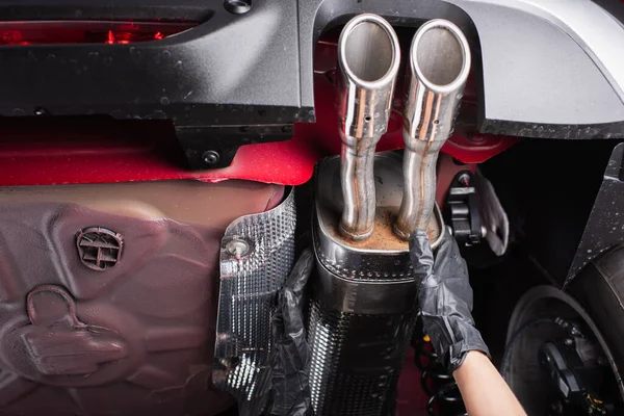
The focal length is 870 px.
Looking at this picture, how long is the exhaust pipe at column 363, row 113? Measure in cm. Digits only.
27
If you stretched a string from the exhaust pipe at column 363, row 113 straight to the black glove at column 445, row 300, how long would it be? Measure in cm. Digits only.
29
